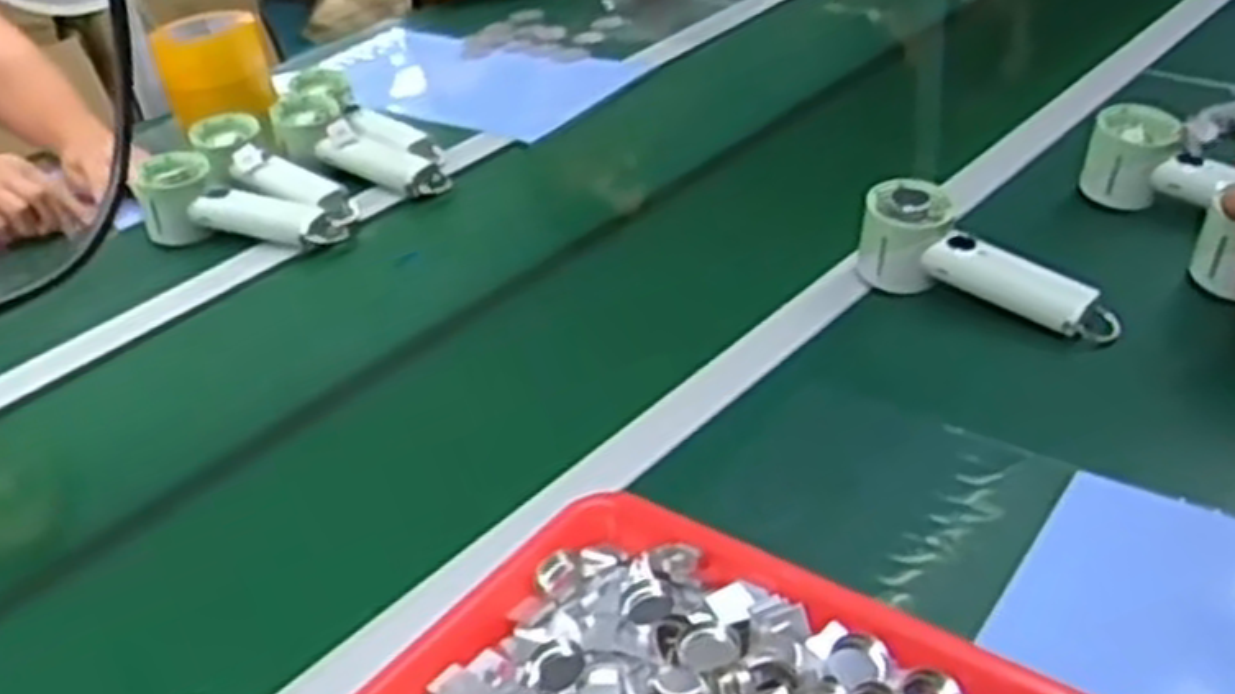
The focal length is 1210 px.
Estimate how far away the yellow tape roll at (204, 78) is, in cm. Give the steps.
Opposite edges: (160, 78), (273, 60)
Actual span ≈ 12.7 cm
Span in the image = sqrt((273 - 160)^2 + (78 - 60)^2) = 114 px
Distance from the camera = focal length * actual span / span in the image = 1210 * 12.7 / 114 = 134.8 cm
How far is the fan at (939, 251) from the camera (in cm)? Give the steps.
Opposite edges: (856, 258), (1120, 323)
Actual span ≈ 19.1 cm
Span in the image = sqrt((1120 - 856)^2 + (323 - 258)^2) = 272 px
Distance from the camera = focal length * actual span / span in the image = 1210 * 19.1 / 272 = 85.0 cm
